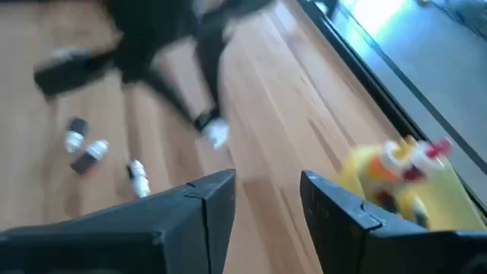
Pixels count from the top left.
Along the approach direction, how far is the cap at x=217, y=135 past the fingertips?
11.9 centimetres
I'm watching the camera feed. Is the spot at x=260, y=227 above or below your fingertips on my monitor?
below
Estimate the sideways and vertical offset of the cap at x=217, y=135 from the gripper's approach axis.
left 4.0 centimetres; down 2.3 centimetres
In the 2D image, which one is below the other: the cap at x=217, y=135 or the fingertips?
the fingertips
